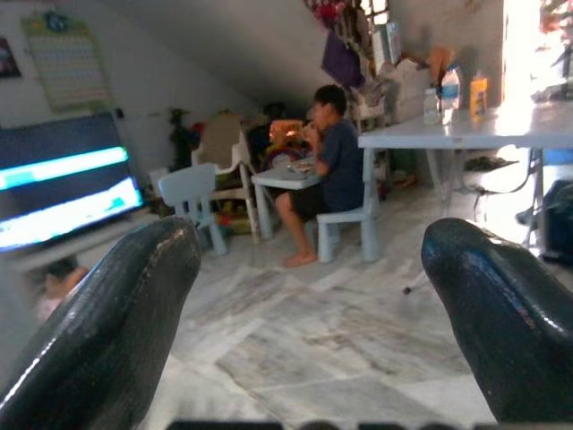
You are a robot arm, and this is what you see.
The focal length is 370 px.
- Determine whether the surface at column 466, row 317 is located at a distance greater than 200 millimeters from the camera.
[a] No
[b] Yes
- a
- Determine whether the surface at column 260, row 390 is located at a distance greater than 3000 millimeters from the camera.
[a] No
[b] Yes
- a
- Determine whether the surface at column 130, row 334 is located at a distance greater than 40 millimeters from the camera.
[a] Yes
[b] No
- a
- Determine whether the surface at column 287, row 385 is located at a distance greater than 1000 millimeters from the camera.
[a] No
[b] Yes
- b
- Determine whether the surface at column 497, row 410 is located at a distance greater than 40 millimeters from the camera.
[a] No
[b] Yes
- b
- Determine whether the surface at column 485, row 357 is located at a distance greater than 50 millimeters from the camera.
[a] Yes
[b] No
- a
